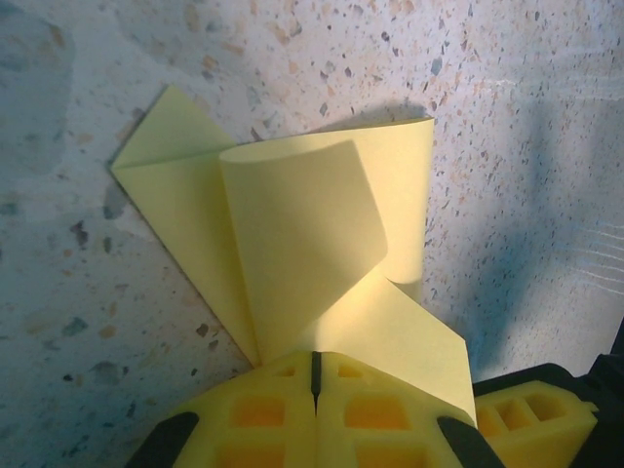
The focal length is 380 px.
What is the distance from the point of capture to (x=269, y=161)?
0.069 meters

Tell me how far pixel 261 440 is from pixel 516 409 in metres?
0.110

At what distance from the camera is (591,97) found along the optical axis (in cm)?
19.3

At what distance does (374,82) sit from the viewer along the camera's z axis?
0.086 m

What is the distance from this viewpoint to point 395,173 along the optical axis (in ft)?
0.309

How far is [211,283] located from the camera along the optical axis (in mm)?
70

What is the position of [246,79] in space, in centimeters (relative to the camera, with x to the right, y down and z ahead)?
(-1.1, -2.6, 6.5)

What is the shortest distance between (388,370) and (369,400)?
1.14 inches

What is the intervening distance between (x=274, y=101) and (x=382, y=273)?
0.054 meters

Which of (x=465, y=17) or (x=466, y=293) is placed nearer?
(x=465, y=17)

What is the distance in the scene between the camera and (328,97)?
78 mm

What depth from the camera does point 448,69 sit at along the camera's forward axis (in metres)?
0.103

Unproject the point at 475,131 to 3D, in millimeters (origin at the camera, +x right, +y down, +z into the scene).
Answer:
(53, -33, 122)

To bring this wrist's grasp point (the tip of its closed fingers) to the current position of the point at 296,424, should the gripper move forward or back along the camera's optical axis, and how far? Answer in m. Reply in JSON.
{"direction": "back", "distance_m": 0.032}

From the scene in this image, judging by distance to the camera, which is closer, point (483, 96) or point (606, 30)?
point (483, 96)

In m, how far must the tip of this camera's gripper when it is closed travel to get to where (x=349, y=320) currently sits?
0.015

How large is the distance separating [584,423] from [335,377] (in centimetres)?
9.7

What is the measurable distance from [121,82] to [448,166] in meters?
0.094

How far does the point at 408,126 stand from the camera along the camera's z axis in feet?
0.306

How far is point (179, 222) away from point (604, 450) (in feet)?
0.495

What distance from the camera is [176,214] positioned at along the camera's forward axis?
62mm

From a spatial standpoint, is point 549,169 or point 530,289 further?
point 530,289

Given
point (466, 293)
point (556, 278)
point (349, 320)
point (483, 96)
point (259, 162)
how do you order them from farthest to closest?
point (556, 278) → point (466, 293) → point (483, 96) → point (349, 320) → point (259, 162)

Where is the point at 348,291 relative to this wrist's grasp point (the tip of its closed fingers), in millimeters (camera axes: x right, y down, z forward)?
(8, -20, 0)

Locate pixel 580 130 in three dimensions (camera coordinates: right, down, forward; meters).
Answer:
(0.139, -0.054, 0.195)

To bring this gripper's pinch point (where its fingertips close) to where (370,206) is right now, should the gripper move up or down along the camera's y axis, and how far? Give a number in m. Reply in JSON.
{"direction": "up", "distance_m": 0.041}

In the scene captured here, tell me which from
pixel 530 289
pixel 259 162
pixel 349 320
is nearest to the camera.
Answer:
pixel 259 162
